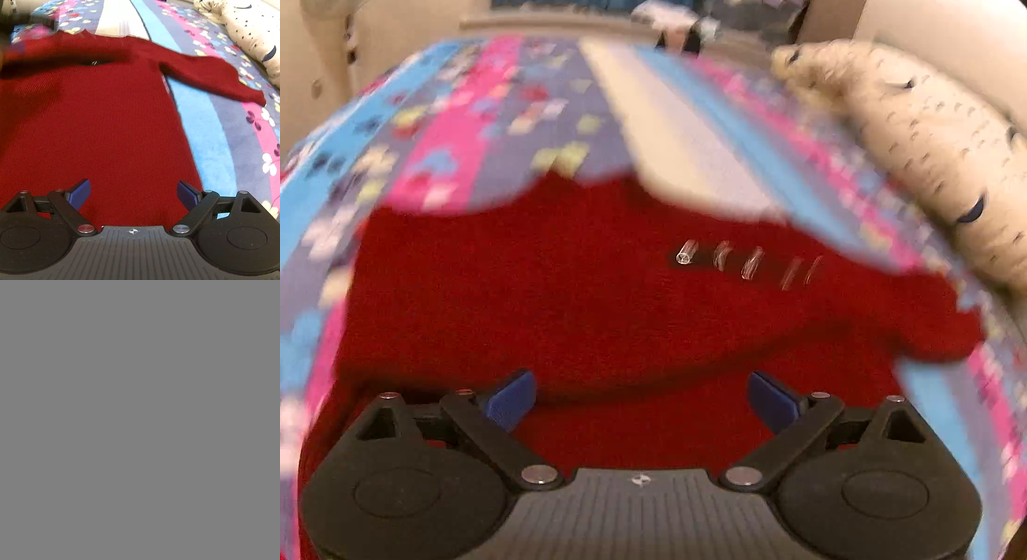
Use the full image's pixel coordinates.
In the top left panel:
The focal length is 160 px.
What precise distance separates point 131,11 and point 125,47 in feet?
1.94

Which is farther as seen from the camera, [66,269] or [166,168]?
[166,168]

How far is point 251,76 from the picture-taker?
0.56 metres

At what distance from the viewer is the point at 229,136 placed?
0.32 meters

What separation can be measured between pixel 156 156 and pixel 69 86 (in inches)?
9.07

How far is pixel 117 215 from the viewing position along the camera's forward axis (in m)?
0.20

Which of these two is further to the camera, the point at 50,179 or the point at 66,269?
the point at 50,179

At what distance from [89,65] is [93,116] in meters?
0.17

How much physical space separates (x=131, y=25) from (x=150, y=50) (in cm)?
30.1

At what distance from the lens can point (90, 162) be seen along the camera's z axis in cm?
23.4

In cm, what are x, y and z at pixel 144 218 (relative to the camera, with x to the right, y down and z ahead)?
(0.7, 10.9, 20.6)

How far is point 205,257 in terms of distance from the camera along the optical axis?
4.0 centimetres

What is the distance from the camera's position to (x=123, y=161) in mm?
243

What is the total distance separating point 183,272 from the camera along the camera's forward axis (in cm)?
3.5

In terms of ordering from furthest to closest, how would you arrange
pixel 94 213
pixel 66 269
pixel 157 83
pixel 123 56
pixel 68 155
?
pixel 123 56 → pixel 157 83 → pixel 68 155 → pixel 94 213 → pixel 66 269

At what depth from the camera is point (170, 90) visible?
1.186 ft

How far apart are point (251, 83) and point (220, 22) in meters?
0.90

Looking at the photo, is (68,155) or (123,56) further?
(123,56)

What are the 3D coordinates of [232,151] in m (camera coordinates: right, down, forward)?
(0.196, 0.024, 0.304)

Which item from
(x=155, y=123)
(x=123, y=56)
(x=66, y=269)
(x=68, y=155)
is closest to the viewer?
(x=66, y=269)

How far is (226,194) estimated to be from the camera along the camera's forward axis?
25.7 centimetres

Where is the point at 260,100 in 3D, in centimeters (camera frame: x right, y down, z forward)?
(41.1, -13.7, 42.6)

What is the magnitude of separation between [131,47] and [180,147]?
1.097 feet
